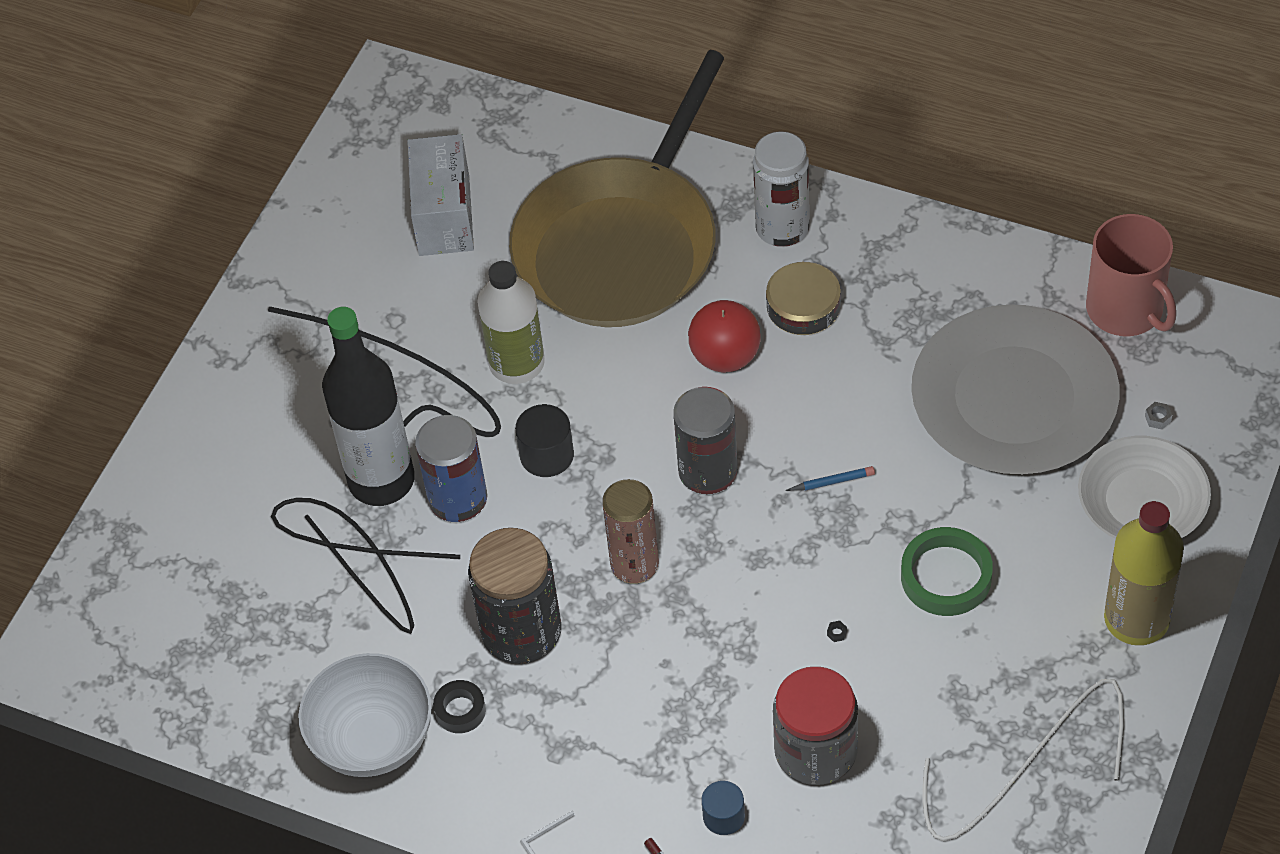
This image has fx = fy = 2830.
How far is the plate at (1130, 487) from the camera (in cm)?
304.6
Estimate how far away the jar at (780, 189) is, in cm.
324.9
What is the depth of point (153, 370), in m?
4.03
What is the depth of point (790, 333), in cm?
324.0
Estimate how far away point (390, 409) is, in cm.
301.7
